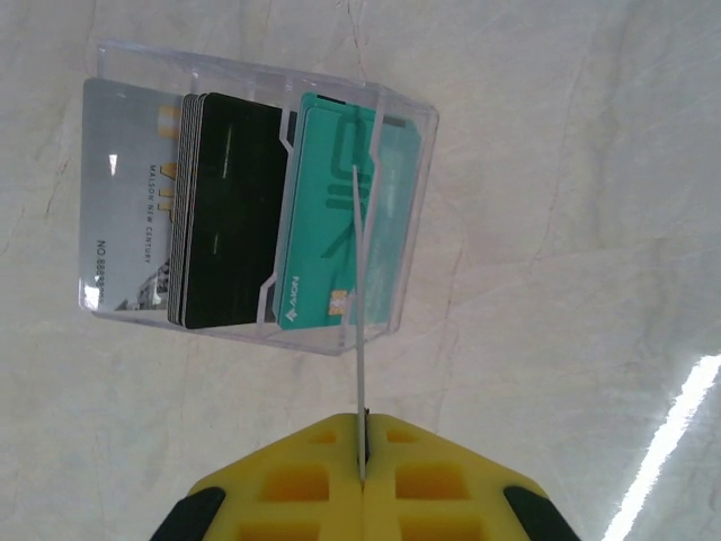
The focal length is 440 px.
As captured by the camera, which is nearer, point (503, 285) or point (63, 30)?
point (503, 285)

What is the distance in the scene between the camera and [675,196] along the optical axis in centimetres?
18.1

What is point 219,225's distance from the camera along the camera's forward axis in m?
0.163

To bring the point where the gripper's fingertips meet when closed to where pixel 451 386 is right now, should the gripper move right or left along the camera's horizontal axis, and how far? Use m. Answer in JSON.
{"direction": "right", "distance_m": 0.045}

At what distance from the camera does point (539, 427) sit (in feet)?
0.692

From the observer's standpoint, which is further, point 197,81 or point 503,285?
point 503,285

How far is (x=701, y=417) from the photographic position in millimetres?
195

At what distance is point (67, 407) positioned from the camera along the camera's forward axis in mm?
268

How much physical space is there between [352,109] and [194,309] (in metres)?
0.095

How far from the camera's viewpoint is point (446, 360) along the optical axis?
0.214m

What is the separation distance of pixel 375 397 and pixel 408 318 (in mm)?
45

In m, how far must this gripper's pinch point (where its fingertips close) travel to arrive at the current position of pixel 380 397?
0.135

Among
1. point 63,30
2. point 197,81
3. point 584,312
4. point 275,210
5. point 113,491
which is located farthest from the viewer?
point 113,491

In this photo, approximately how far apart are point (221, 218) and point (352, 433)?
108 mm

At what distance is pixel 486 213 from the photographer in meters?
0.198

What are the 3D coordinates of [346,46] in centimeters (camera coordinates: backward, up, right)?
(-19.6, 10.1, -0.4)

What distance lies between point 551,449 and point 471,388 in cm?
4.8

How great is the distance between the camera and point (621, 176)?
184 millimetres

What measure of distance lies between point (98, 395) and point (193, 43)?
204 mm

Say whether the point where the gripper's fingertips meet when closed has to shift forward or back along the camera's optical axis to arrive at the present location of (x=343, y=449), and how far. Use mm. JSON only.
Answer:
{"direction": "back", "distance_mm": 19}

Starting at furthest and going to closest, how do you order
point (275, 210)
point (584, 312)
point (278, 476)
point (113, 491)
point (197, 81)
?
1. point (113, 491)
2. point (584, 312)
3. point (275, 210)
4. point (197, 81)
5. point (278, 476)

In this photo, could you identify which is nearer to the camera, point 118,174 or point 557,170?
point 118,174

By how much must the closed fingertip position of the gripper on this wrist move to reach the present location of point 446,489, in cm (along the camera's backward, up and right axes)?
(2.2, 0.0, 1.3)

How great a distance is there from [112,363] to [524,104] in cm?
25.5

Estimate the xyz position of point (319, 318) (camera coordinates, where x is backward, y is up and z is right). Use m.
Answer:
(-0.183, -0.019, -0.015)

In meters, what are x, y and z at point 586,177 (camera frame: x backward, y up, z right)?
(-0.187, 0.040, 0.098)

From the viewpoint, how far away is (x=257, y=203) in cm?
17.0
